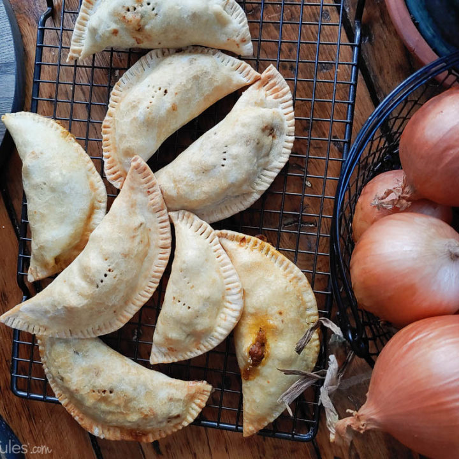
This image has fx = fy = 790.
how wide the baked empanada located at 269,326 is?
~5.6 cm
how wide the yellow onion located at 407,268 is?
~6.9 cm
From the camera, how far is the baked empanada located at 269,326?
~52.9 cm
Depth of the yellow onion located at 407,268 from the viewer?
~44.8 cm
